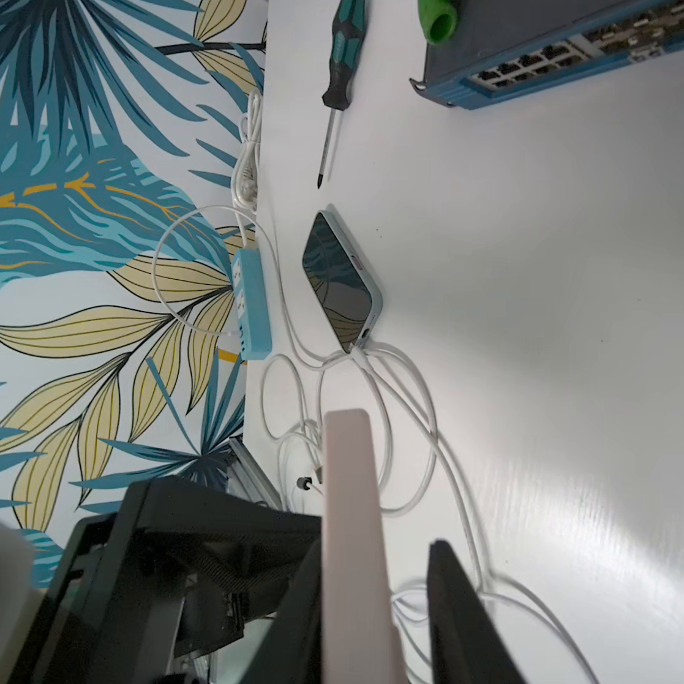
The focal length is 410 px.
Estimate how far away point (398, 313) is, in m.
0.355
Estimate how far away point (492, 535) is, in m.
0.271
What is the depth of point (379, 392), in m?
0.377
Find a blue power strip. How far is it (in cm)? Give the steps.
Pixel: (247, 261)
Edges: (245, 248), (257, 360)
Size in the image = √((257 − 245)² + (360 − 248)²) = 113 px
Physical size ≈ 16.5 cm
Distance = focal length × physical size / size in the image = 410 × 16.5 / 113 = 59.9 cm
